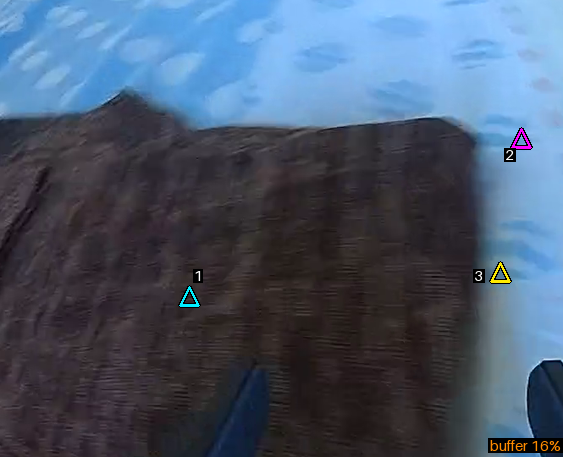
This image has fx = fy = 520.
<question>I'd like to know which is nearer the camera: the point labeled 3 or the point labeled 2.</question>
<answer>the point labeled 3</answer>
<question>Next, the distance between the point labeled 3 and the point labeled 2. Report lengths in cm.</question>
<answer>7.6 centimetres</answer>
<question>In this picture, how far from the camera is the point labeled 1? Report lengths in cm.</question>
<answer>17.6 centimetres</answer>
